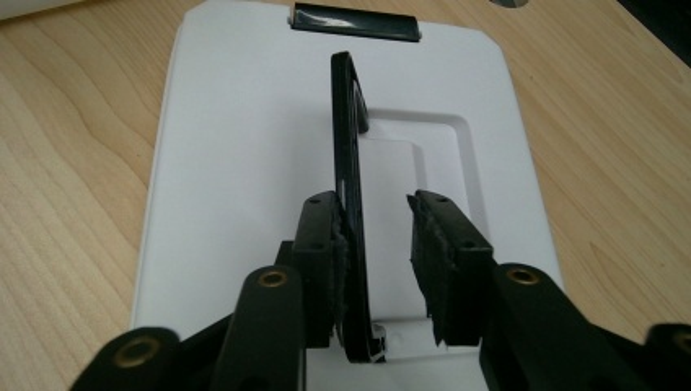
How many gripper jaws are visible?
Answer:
Two gripper jaws are visible.
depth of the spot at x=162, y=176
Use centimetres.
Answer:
13.9cm
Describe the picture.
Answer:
An open black gripper reaches toward a raised black handle on a white plastic case or lid, which lies on a light wood-grain surface and has a black latch-like piece at its far edge.
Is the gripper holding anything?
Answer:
No, its jaws are open, with the left one right up against or touching a raised black handle.
